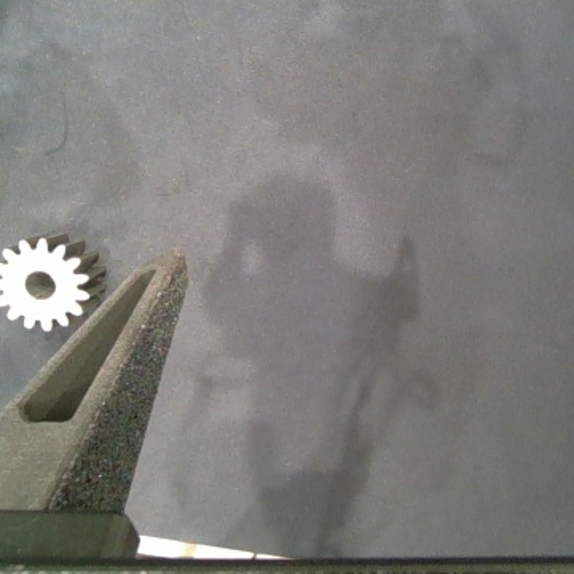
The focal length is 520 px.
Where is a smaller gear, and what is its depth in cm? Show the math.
Location: (48, 284)
Edge pixels: (36, 238), (60, 325)
Size in the image = √((60 − 36)² + (325 − 238)²) = 90 px
True size ≈ 4.9 cm
Distance = focal length × true size / size in the image = 520 × 4.9 / 90 = 28.3 cm
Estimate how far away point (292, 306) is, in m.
0.33
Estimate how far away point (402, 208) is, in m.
0.32
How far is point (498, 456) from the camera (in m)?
0.36
